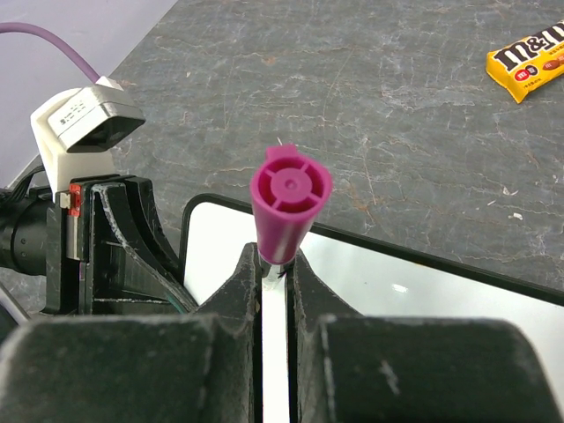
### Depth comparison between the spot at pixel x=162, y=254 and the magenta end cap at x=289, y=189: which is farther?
the spot at pixel x=162, y=254

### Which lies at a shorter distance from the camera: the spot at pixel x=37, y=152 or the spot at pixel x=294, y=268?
the spot at pixel x=294, y=268

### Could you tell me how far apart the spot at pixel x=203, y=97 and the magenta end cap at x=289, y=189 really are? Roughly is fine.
46 centimeters

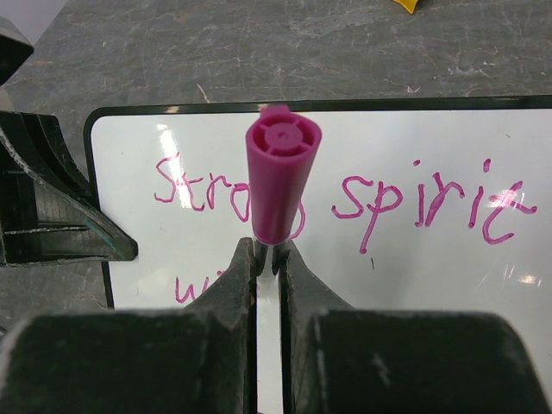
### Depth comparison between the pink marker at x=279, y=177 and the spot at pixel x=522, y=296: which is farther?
the spot at pixel x=522, y=296

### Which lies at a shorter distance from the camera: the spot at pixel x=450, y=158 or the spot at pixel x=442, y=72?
the spot at pixel x=450, y=158

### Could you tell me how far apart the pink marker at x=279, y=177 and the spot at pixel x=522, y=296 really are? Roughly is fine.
16 centimeters

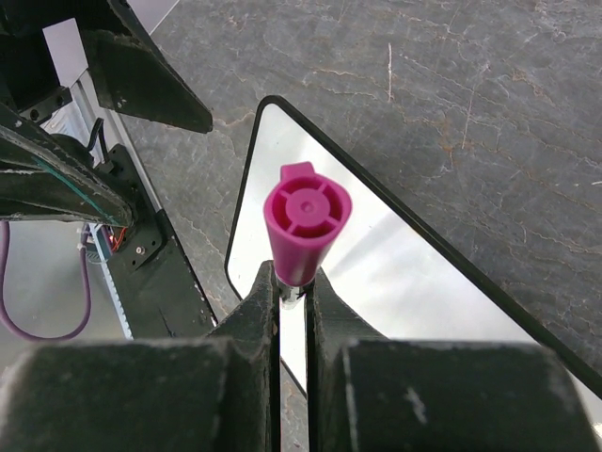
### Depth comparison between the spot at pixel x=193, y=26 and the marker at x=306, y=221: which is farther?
the spot at pixel x=193, y=26

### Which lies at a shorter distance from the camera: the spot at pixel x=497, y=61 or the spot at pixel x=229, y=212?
the spot at pixel x=497, y=61

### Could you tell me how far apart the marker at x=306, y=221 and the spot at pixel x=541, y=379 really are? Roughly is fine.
4 centimeters

